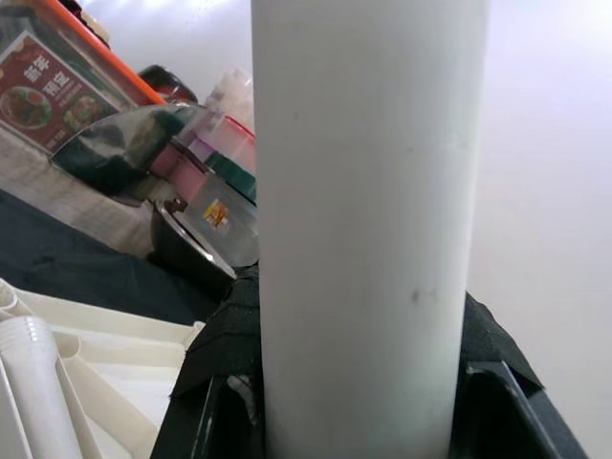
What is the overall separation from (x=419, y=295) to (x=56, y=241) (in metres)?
0.644

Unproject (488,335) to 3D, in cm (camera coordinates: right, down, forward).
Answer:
(3.2, 1.9, 6.8)

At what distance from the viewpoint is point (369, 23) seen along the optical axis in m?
0.048

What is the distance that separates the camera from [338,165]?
52 millimetres

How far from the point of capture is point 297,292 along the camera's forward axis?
5.5 cm

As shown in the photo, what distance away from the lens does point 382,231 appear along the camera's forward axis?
2.06 inches

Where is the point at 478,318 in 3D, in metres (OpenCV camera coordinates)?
(0.031, 0.017, 0.072)

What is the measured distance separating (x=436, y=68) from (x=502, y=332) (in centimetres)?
4.8

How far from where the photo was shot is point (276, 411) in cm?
5.9

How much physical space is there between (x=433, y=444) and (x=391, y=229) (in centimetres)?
3.4

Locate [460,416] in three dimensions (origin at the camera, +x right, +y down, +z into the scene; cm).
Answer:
(2.5, 3.0, 6.3)

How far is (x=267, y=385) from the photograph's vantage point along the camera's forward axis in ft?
0.198

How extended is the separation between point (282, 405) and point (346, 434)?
10 millimetres

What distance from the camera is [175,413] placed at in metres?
0.060

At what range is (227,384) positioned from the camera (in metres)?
0.060

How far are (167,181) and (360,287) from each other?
874 millimetres

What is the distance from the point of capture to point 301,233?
5.4cm

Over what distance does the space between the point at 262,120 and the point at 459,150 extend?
2.9 centimetres
